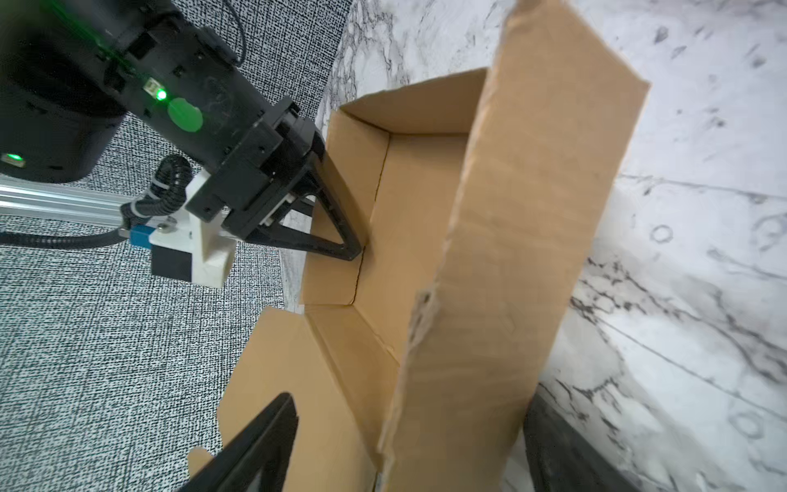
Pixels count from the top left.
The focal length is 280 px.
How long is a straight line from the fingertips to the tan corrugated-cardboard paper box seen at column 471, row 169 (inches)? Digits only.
3.0
